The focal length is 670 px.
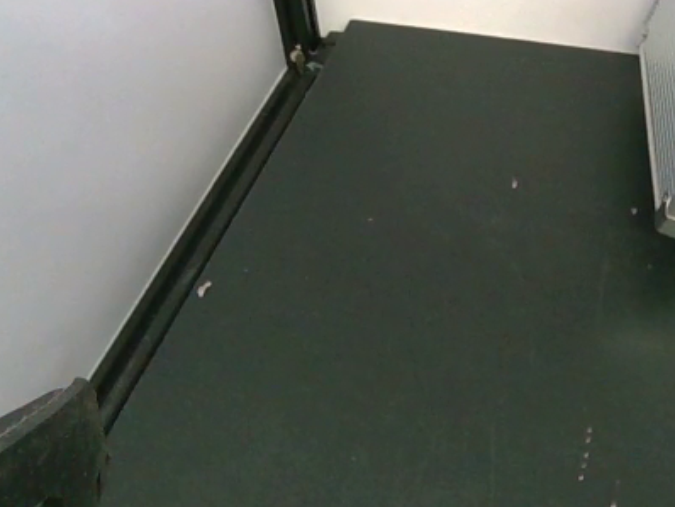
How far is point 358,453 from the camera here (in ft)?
1.204

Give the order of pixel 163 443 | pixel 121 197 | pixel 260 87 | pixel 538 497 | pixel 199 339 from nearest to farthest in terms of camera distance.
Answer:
1. pixel 538 497
2. pixel 163 443
3. pixel 199 339
4. pixel 121 197
5. pixel 260 87

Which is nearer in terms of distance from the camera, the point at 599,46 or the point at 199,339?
the point at 199,339

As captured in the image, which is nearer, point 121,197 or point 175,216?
point 121,197

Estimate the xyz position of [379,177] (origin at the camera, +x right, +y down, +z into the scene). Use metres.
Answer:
(0.031, -0.057, 0.493)

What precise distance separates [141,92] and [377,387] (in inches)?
9.99

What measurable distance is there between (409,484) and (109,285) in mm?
248

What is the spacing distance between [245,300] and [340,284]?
62mm

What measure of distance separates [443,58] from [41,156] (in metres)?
0.340

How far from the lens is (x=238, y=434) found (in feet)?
1.256

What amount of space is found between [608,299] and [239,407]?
0.231 m

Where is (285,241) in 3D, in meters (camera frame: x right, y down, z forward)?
(-0.035, -0.009, 0.465)

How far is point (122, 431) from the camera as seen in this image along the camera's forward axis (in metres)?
0.394

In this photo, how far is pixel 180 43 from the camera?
49.0 centimetres

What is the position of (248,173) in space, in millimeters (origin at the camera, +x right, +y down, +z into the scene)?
(-71, -65, 543)

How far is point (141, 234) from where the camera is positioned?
49.5cm

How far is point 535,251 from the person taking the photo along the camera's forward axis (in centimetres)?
43.3

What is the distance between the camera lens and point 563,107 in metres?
0.517

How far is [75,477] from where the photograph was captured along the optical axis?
0.308ft

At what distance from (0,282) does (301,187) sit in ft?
0.667

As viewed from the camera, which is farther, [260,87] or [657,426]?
[260,87]

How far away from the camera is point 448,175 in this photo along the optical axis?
486mm

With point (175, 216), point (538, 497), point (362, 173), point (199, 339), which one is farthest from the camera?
point (175, 216)
